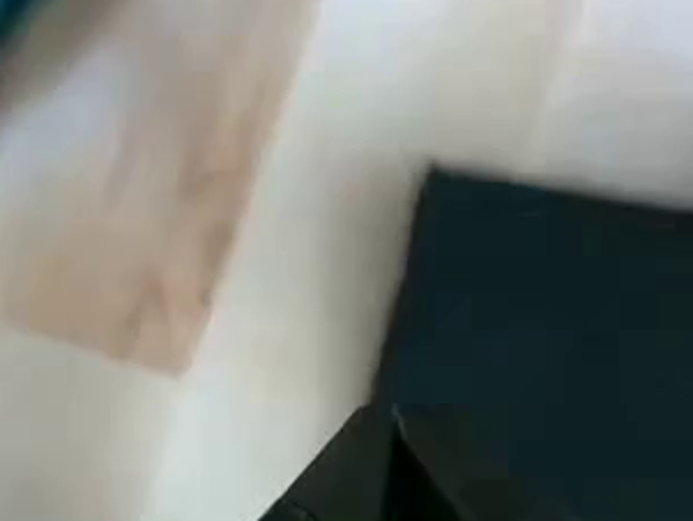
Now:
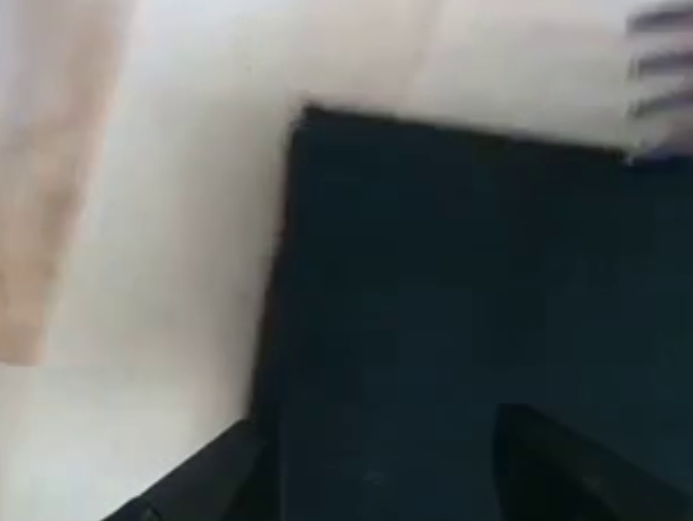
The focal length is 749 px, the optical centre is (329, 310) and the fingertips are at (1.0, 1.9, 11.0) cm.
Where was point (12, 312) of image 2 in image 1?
[172, 327]
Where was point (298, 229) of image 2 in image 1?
[419, 270]
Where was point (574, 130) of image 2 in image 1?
[668, 191]
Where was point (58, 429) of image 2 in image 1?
[202, 431]
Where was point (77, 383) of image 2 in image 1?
[220, 391]
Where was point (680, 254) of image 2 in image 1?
out of view
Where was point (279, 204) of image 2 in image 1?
[404, 249]
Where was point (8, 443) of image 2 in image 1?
[160, 441]
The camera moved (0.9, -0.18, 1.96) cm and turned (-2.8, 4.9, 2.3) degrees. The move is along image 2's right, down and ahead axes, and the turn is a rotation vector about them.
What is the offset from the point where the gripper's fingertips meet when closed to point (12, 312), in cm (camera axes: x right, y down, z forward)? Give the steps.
In image 1: (172, 327)
Lens distortion: small
With the camera's turn undone = (172, 327) rotated by (2.8, -4.9, -2.3) degrees = (104, 298)
Shift in x = 104 - 12 = 92 px
Pixels from centre = 104 - 329 = -225 px
Depth = (focal length * move right - pixels from centre * move ahead) / shift = (749 * 0.9 - (-225) * 1.96) / 92 = (674.1 - (-441)) / 92 = 1115.1 / 92 = 12.1 cm
Right of the camera = (x - centre x) * depth / focal length = (12 - 329) * 12.1 / 749 = -5.1 cm
Down from the camera = (y - centre y) * depth / focal length = (312 - 310) * 12.1 / 749 = 0.0 cm
From the fingertips = (right, down, depth) - fingertips = (-5.1, 0.0, 12.1) - (1.0, 1.9, 11.0) = (-6.1, -1.9, 1.1) cm
If I closed now, would that point be between the fingertips? no
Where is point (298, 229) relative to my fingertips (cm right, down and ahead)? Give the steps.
In image 1: (419, 270)
Lens distortion: small
With the camera's turn undone = (419, 270) rotated by (2.8, -4.9, -2.3) degrees = (352, 231)
Shift in x = 352 - 298 = 54 px
Pixels from centre = 352 - 329 = 23 px
Depth = (focal length * move right - pixels from centre * move ahead) / shift = (749 * 0.9 - 23 * 1.96) / 54 = (674.1 - 45.08) / 54 = 629.02 / 54 = 11.6 cm
Right of the camera = (x - centre x) * depth / focal length = (298 - 329) * 11.6 / 749 = -0.5 cm
Down from the camera = (y - centre y) * depth / focal length = (229 - 310) * 11.6 / 749 = -1.3 cm
From the fingertips = (right, down, depth) - fingertips = (-0.5, -1.3, 11.6) - (1.0, 1.9, 11.0) = (-1.5, -3.2, 0.6) cm
If I closed now, would that point be between the fingertips? no
